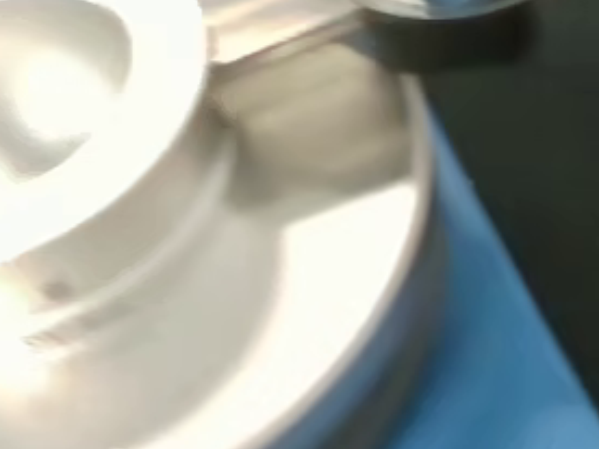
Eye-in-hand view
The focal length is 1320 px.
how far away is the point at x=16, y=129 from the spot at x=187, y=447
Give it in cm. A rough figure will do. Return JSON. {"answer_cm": 7}
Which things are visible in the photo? A round metallic object, a blue surface and a dark area
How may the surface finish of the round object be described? Smooth and shiny
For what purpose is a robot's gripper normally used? Grasping and moving objects
